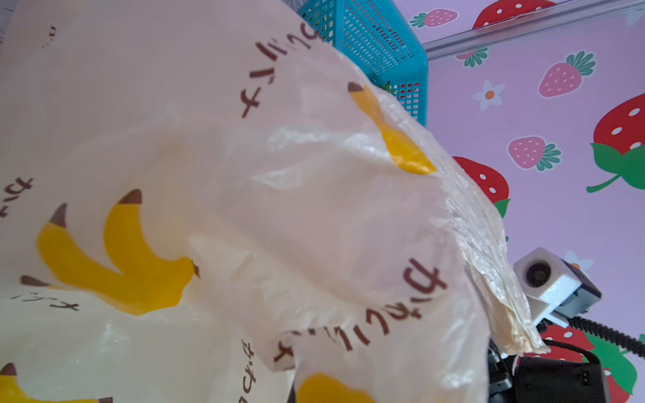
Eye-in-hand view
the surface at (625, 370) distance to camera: 576 millimeters.
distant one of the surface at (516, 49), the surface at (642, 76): The surface at (516, 49).
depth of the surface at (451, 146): 761 millimeters.
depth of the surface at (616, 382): 583 millimeters.
